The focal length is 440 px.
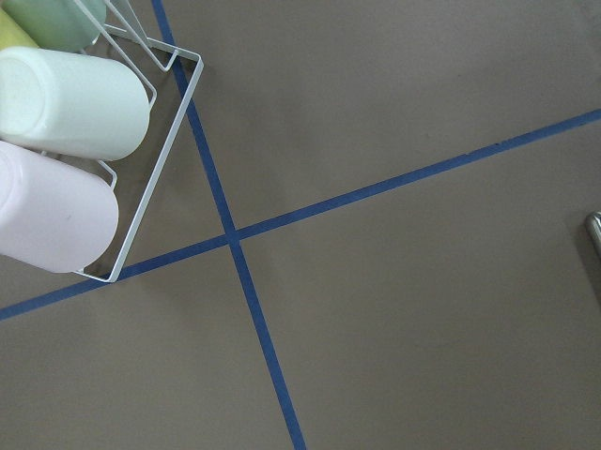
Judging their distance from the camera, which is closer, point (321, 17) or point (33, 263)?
point (33, 263)

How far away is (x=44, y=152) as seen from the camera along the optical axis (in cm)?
27.8

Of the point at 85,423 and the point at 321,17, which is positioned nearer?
the point at 85,423

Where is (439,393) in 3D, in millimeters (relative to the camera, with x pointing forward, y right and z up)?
(377, 119, -144)

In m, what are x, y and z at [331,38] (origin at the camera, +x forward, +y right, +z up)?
(0.430, 0.030, 0.186)

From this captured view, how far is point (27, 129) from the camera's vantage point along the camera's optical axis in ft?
0.82

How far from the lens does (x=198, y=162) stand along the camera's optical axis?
1.336 feet

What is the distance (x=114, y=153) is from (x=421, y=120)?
10.80 inches

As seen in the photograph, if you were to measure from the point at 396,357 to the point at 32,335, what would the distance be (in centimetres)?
31.8

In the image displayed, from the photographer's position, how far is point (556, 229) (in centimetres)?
40.3

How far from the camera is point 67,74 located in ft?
0.85

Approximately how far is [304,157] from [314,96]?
2.47 inches

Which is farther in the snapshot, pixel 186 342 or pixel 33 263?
pixel 186 342

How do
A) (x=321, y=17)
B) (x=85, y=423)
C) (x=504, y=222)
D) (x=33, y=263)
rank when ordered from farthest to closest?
(x=321, y=17) → (x=504, y=222) → (x=85, y=423) → (x=33, y=263)

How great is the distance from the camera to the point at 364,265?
1.294 ft

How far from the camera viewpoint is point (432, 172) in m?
0.41

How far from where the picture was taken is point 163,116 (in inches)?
16.23

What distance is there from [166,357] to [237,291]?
8.2 cm

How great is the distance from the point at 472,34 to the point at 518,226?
0.20 m

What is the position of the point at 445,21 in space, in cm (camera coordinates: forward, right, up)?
(43.5, 14.4, 20.6)

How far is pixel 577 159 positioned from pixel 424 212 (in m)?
0.16

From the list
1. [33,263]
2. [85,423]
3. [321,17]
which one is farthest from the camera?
[321,17]

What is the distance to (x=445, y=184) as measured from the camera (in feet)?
1.34
